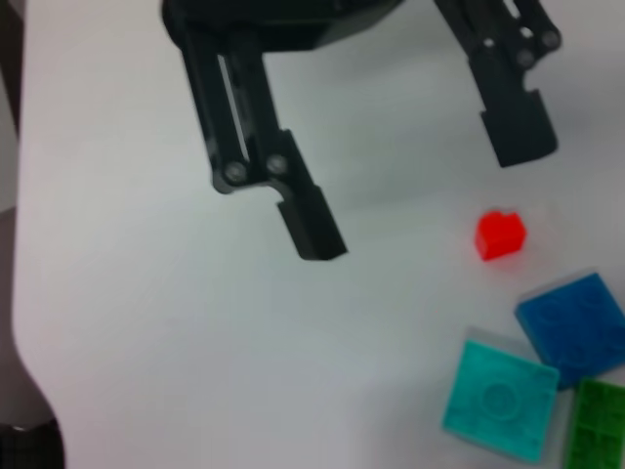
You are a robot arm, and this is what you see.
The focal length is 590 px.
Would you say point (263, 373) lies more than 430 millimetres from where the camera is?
no
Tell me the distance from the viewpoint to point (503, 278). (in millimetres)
226 millimetres
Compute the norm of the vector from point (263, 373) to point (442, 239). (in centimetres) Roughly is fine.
9 centimetres
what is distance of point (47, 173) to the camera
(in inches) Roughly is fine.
11 inches
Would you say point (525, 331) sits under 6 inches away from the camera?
no
